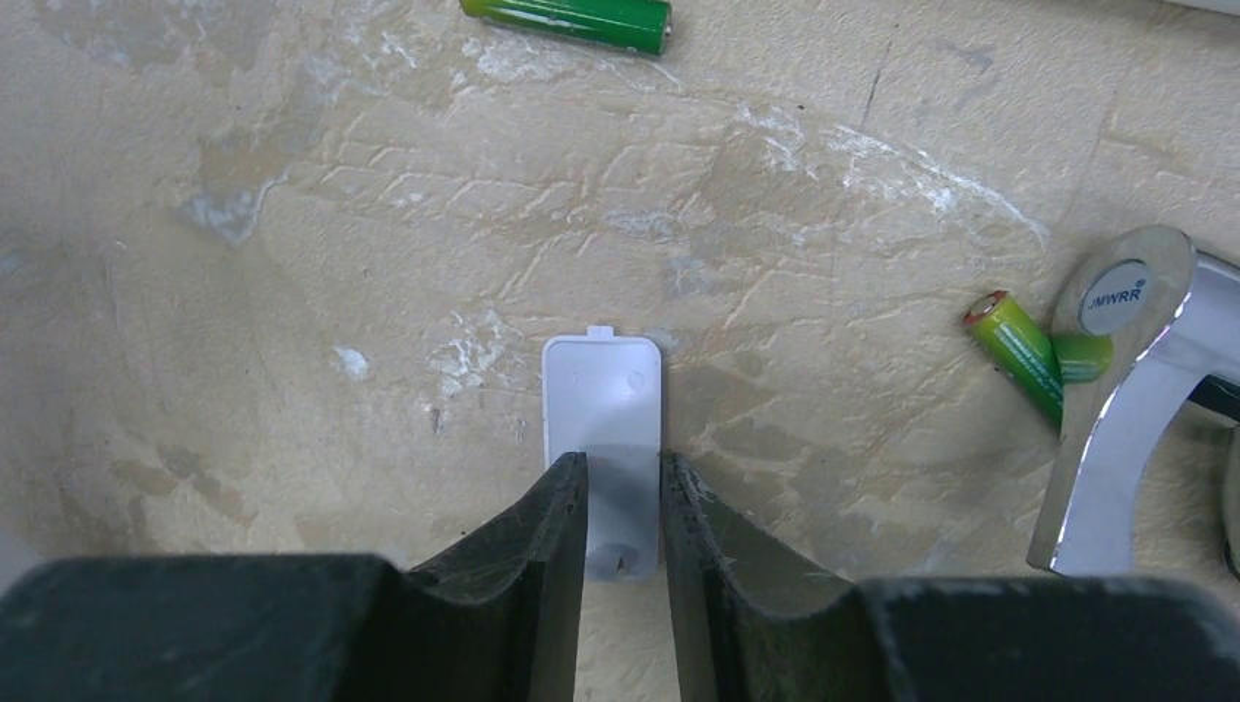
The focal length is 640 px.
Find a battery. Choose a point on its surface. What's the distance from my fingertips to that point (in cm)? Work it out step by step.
Where the fingertips would meet: at (623, 472), depth ≈ 14.8 cm
Battery: at (1000, 325), depth ≈ 12.7 cm
Forward = object depth - fingertip depth = 12.7 - 14.8 = -2.1 cm
Right of the fingertips ≈ 7.6 cm
Down from the fingertips ≈ -3.3 cm
Distance = √(forward² + right² + down²) = √((-2.1)² + 7.6² + (-3.3)²) = 8.5 cm
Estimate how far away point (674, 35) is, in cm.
13.2
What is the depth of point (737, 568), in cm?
8.0
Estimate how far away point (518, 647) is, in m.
0.056
